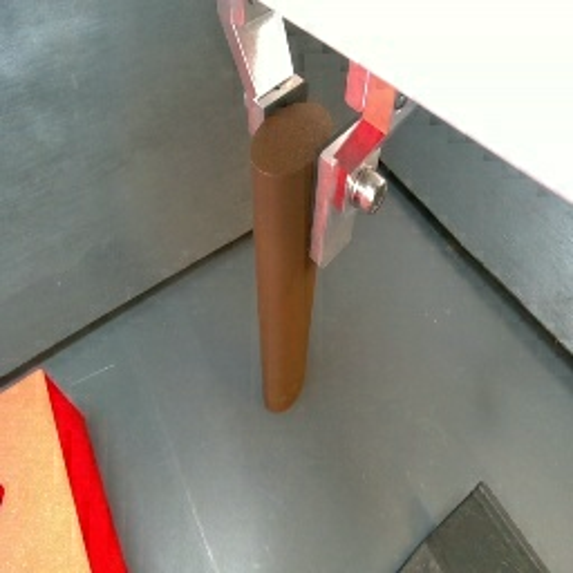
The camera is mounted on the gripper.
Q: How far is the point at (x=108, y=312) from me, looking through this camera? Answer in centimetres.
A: 26.0
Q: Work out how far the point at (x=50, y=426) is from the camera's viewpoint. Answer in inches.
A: 7.0
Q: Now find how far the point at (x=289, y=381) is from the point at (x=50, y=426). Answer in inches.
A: 5.0
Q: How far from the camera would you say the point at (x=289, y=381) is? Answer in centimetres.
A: 21.0
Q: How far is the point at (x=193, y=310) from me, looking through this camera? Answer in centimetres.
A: 27.1
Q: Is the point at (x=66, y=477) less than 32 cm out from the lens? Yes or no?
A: yes
